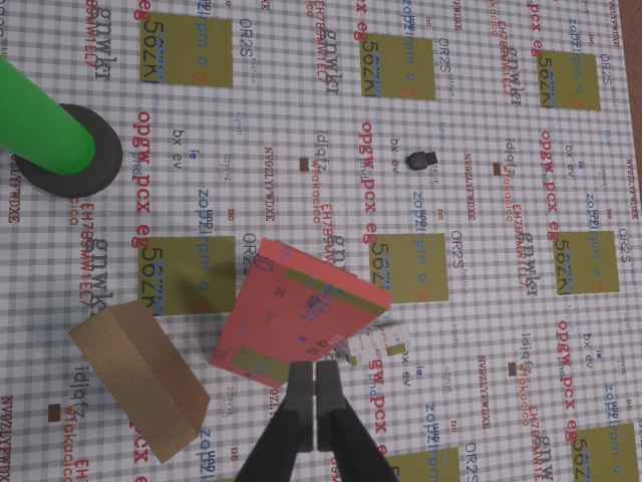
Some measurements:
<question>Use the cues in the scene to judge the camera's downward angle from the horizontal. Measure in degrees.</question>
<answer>78 degrees</answer>
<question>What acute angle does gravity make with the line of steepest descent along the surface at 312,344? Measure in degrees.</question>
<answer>27 degrees</answer>
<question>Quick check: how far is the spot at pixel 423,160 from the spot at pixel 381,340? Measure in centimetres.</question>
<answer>21.3 centimeters</answer>
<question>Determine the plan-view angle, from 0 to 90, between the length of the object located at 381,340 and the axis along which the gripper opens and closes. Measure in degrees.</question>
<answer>11 degrees</answer>
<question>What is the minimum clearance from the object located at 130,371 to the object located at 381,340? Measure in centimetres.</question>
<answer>14.5 centimeters</answer>
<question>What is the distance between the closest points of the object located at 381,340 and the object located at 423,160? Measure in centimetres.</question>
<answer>17.6 centimeters</answer>
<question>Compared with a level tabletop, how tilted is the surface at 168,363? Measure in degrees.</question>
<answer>90 degrees</answer>
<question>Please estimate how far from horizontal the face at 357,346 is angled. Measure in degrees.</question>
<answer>0 degrees</answer>
